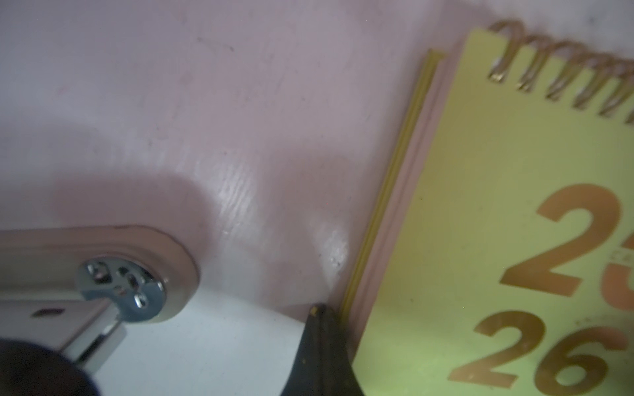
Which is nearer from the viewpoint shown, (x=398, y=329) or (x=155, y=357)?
(x=398, y=329)

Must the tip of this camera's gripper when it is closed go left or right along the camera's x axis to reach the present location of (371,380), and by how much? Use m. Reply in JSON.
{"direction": "right", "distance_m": 0.021}

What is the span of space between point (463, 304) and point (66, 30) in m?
0.137

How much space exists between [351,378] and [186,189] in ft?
0.237

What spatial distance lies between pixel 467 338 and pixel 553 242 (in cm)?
4.1

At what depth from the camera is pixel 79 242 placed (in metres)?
0.074

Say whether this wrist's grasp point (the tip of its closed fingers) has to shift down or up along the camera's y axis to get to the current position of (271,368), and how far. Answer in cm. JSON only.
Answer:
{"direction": "down", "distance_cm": 2.6}

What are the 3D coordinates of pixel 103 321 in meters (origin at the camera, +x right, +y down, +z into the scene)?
(-0.059, 0.033, 0.061)

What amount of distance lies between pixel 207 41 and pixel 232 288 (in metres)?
0.078

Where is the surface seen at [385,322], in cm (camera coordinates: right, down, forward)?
(2.3, 4.1, 7.5)

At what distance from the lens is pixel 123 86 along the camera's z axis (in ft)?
0.201

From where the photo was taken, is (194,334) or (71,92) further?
(194,334)

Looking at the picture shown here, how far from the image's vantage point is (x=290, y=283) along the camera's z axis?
87mm

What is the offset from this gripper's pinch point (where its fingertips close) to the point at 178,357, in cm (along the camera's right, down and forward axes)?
(-6.2, 1.8, 0.4)

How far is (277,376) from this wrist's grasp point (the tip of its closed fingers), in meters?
0.039

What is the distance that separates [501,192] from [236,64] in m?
0.082

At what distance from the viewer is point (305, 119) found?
0.218 feet

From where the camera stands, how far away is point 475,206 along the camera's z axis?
2.53 inches

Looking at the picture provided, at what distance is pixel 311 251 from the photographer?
8.3cm

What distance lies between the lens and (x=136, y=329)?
92mm

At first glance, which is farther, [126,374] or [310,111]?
[126,374]

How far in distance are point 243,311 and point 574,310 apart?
12.3cm

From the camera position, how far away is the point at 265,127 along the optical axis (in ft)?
0.219

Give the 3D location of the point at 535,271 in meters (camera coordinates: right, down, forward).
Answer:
(0.072, 0.024, 0.073)

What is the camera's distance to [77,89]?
0.201 ft
